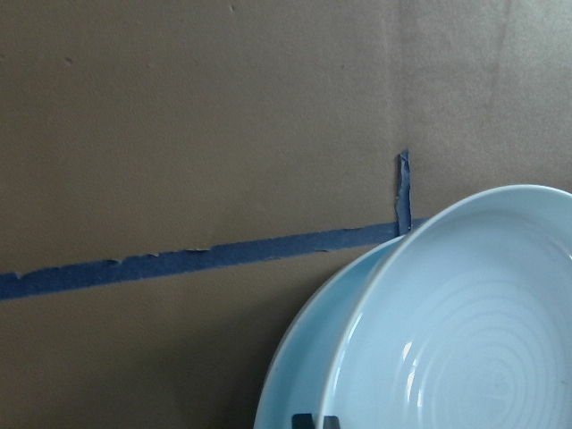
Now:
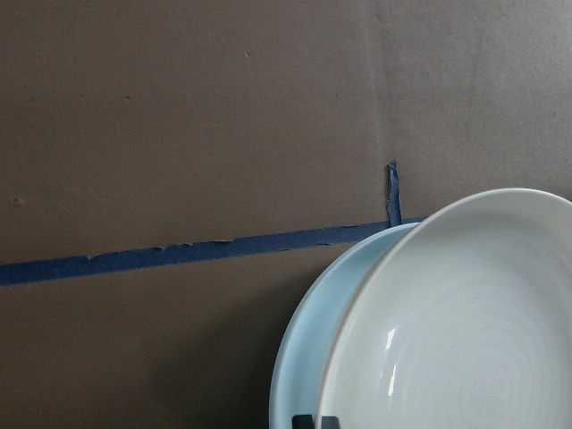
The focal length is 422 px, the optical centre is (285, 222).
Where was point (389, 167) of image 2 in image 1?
[400, 158]
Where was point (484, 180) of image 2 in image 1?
[503, 175]
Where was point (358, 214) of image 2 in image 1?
[363, 214]
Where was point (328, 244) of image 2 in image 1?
[326, 251]
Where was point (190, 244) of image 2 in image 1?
[156, 254]
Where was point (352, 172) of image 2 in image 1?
[357, 162]
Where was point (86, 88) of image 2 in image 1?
[9, 42]
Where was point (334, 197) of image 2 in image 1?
[335, 194]
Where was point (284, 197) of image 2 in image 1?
[275, 194]
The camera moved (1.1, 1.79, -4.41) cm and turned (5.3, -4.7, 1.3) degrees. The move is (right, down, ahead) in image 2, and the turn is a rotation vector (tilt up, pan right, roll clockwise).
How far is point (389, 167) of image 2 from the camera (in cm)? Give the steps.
Same point in image 1: (400, 158)
Lens distortion: small
With the camera's turn undone = (400, 158) rotated by (-5.3, 4.7, -1.3) degrees = (436, 193)
Shift in x = 436 − 389 = 47 px
Pixels from centre = 436 − 285 = 151 px
Depth = (focal length × move right − pixels from centre × move ahead) ÷ shift = (422 × 1.1 − 151 × (-4.41)) ÷ 47 = (464.2 − (-665.91)) ÷ 47 = 1130.11 ÷ 47 = 24.0 cm
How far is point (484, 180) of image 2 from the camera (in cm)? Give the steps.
Same point in image 1: (503, 175)
Lens distortion: small
With the camera's turn undone = (503, 175) rotated by (-5.3, 4.7, -1.3) degrees = (546, 207)
Shift in x = 546 − 484 = 62 px
Pixels from centre = 546 − 285 = 261 px
Depth = (focal length × move right − pixels from centre × move ahead) ÷ shift = (422 × 1.1 − 261 × (-4.41)) ÷ 62 = (464.2 − (-1151.01)) ÷ 62 = 1615.21 ÷ 62 = 26.1 cm
